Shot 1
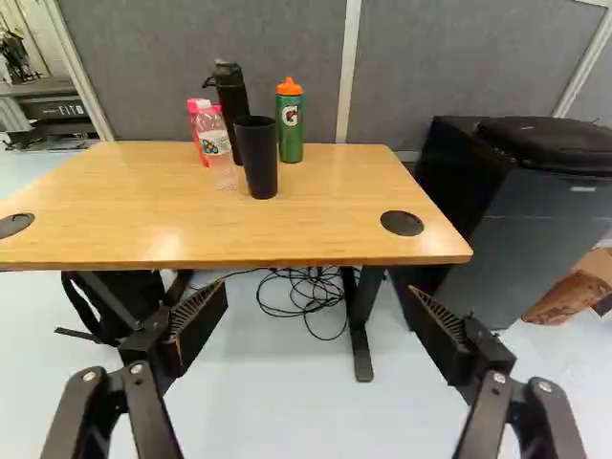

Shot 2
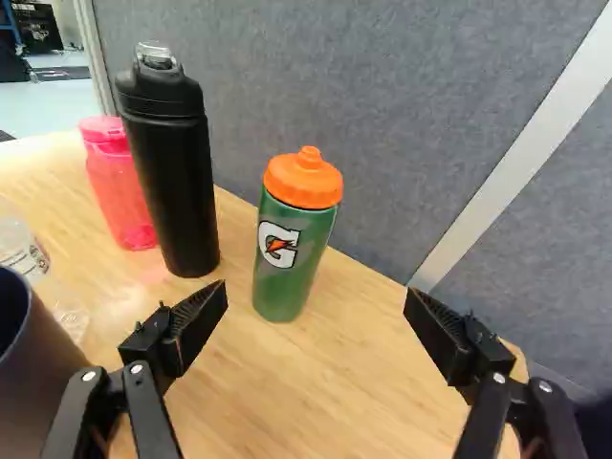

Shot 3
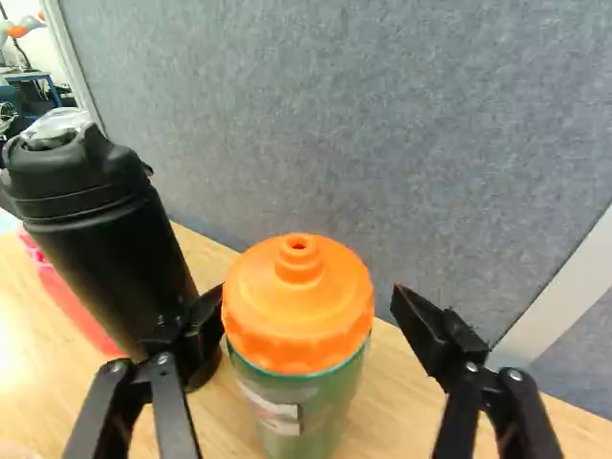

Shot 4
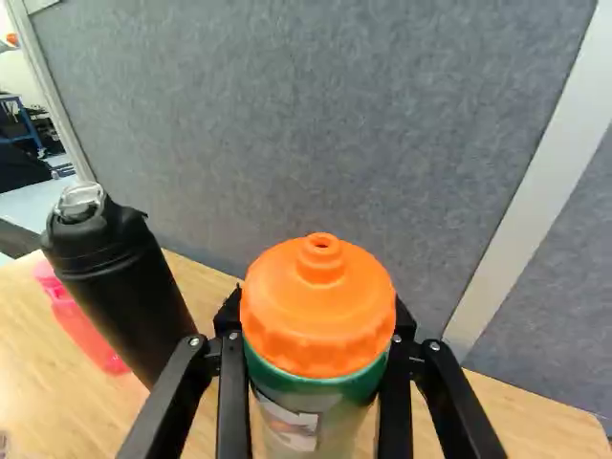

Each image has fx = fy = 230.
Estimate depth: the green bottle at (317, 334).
about 0.080 m
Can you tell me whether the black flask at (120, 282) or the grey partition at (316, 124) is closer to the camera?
the black flask
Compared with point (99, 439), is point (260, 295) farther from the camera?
no
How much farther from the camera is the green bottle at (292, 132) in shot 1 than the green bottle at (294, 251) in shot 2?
0.447 m
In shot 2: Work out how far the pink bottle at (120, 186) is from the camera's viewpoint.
about 0.269 m
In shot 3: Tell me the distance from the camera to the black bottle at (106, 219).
about 0.129 m
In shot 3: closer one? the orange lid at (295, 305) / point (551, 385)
the orange lid at (295, 305)
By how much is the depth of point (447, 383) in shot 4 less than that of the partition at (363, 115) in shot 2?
0.227 m
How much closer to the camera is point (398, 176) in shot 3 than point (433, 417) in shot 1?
0.542 m
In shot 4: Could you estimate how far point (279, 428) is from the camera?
about 0.109 m
